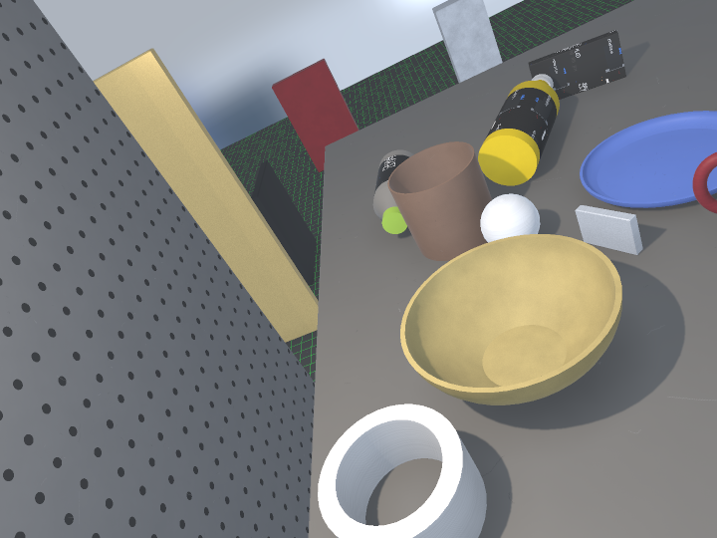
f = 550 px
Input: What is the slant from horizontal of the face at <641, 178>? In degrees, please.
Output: 0
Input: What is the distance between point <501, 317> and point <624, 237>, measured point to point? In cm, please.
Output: 12.5
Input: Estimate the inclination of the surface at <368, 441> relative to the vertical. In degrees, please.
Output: 0
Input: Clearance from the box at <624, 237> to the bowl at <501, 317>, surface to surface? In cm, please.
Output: 5.8
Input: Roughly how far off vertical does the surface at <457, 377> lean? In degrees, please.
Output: 47
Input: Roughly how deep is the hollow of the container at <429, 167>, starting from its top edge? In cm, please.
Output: 8.6
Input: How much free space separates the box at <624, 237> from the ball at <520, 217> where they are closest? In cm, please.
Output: 3.7
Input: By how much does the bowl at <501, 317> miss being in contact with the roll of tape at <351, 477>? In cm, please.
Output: 1.4
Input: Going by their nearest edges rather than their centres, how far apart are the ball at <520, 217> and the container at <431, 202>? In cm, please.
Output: 0.5
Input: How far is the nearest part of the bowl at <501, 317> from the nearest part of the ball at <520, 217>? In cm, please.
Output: 4.6
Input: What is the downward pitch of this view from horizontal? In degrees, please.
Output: 31
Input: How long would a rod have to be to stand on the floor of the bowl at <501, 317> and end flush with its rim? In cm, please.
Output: 5.8
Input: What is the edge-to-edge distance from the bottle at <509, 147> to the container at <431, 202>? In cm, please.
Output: 3.7
